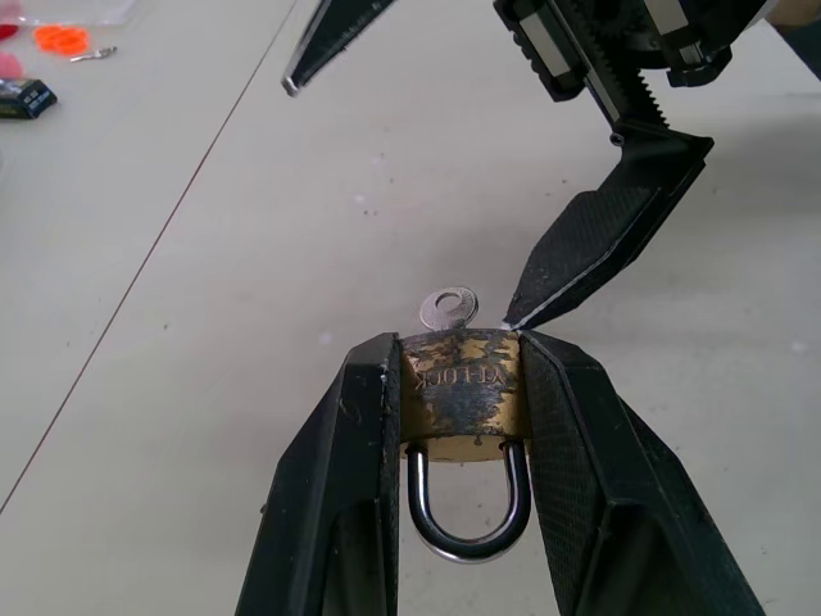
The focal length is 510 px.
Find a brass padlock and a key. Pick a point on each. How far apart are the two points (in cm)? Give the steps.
Brass padlock: pixel (459, 392), depth ≈ 9.0 cm
Key: pixel (449, 309), depth ≈ 10.7 cm
Gap in the image plane ≈ 1.5 cm
Depth gap = 10.7 - 9.0 = 1.7 cm
Straight-line distance = √(gap in the image plane² + depth gap²) = √(1.5² + 1.7²) = 2.3 cm
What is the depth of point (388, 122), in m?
0.288
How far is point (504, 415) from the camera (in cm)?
8.8
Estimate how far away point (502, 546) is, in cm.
7.7
